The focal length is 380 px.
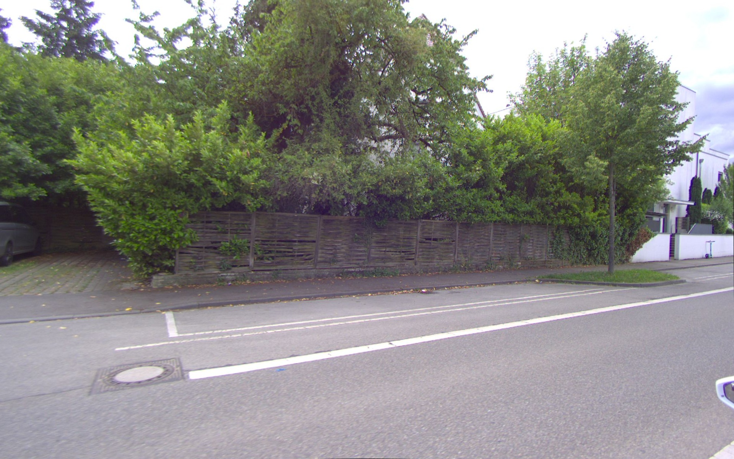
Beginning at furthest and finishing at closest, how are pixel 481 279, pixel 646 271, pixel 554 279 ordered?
pixel 646 271
pixel 554 279
pixel 481 279

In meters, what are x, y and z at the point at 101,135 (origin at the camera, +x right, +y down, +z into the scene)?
(-8.71, -3.02, 12.22)

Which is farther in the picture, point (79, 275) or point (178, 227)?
point (79, 275)

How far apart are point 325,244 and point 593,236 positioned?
13711mm

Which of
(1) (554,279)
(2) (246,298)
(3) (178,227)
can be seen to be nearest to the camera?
(2) (246,298)

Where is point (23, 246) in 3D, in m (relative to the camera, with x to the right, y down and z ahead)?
(-12.04, 0.46, 13.10)

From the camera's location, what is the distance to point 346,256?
11.3 m

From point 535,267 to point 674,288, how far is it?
174 inches

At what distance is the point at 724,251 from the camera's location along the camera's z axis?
97.8ft

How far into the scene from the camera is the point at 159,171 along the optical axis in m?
8.00

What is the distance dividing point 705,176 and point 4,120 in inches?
2371

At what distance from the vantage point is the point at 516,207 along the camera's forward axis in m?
14.5

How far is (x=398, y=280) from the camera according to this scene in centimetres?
1068

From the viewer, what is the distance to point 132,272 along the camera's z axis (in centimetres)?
1029

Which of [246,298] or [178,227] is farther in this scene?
[178,227]

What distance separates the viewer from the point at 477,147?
13477 millimetres

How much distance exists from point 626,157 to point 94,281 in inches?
640

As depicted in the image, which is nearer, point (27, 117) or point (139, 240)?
point (139, 240)

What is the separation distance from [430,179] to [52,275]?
10.8 m

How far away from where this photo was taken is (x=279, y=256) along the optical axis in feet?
33.7

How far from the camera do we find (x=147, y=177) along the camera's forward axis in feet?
26.7

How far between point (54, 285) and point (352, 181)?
7.30 metres

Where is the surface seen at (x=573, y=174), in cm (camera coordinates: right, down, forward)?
(851, -230, 1572)
